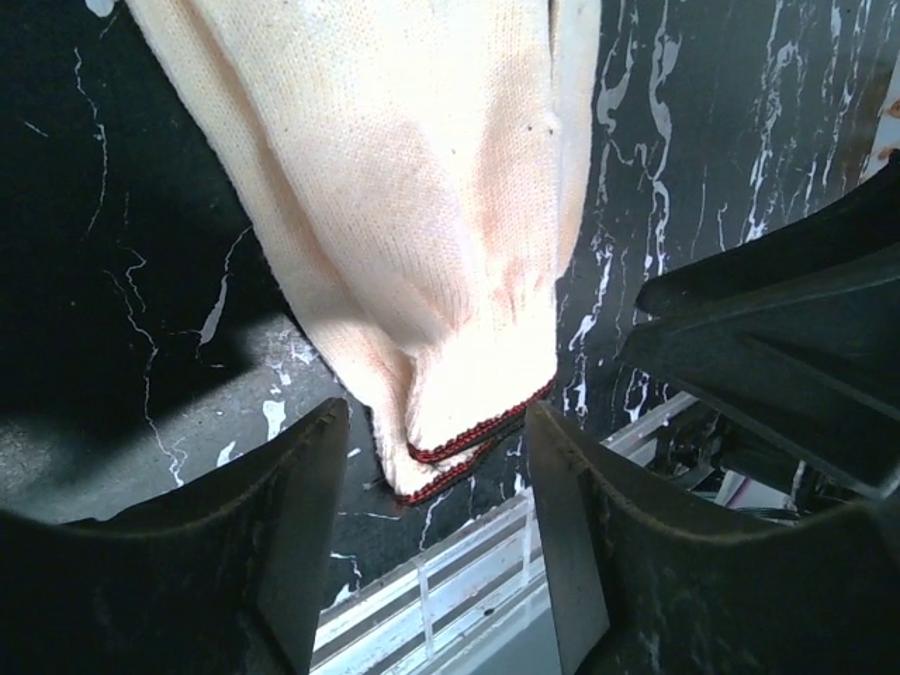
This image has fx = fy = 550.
1. Where does the beige glove seen at 386,134 sit, left or right, with respect to the gripper? Reply in plain English.
With respect to the fingers, the beige glove seen at 386,134 is located on the left.
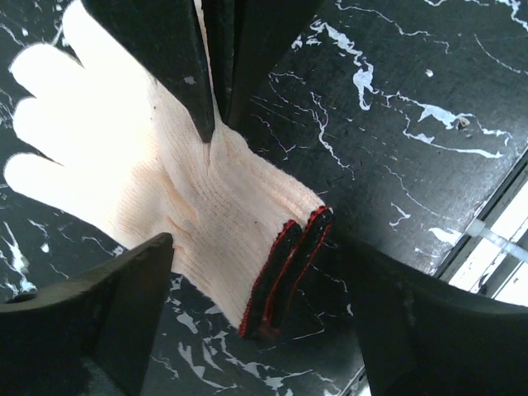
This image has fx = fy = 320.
2. Where does the beige glove sit, left or right, with respect to the gripper? Reply in plain English.
With respect to the fingers, the beige glove is located on the left.
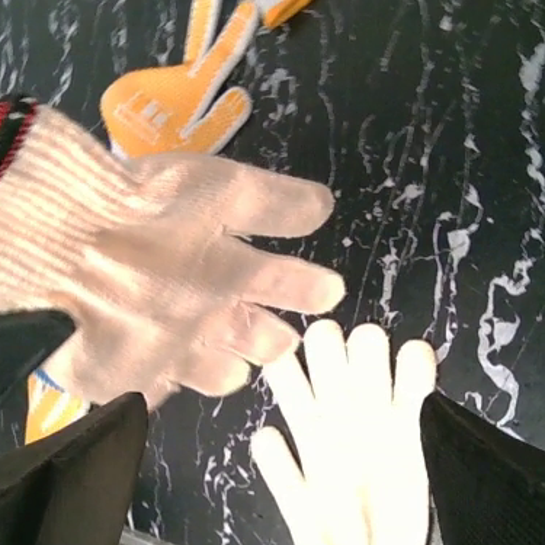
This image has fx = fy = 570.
3. Where does the beige glove seen at 22,217 sit, left or right, with respect to the gripper? Reply in plain English.
With respect to the fingers, the beige glove seen at 22,217 is located on the left.
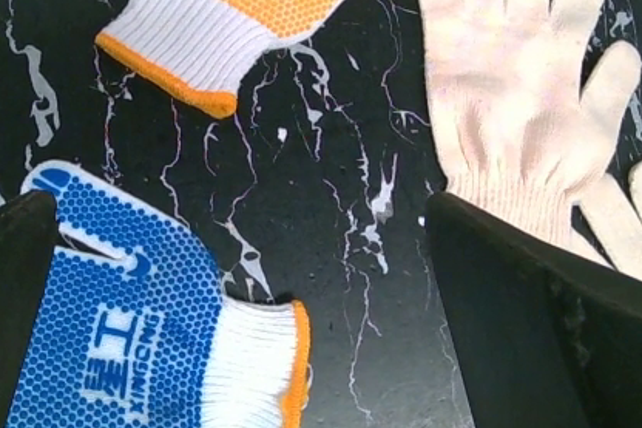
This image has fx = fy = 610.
4. Where does the blue glove seen at 150,370 sit, left or right, with respect to the gripper? Reply in plain English.
With respect to the fingers, the blue glove seen at 150,370 is located on the left.
